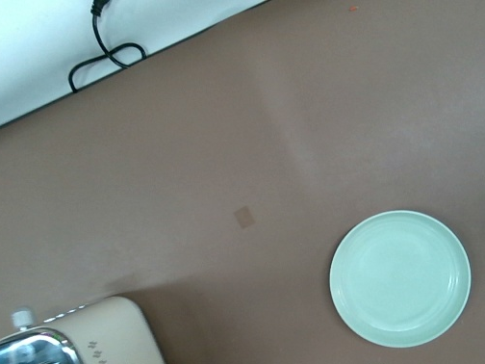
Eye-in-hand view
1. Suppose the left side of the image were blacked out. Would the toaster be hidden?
yes
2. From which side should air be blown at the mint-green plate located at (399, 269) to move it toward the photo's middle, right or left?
right
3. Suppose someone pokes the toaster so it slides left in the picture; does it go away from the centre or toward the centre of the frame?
away from the centre
